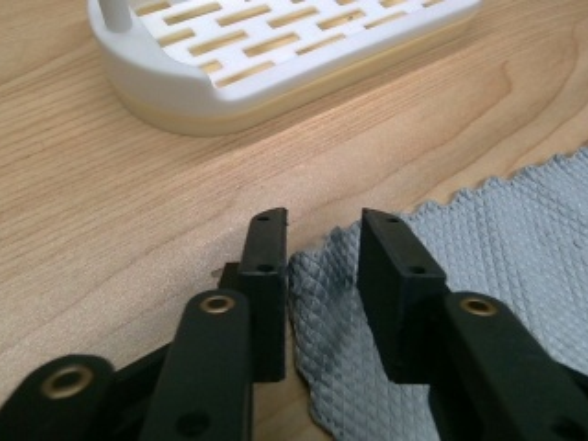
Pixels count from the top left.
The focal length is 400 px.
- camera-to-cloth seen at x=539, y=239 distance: 0.119 m
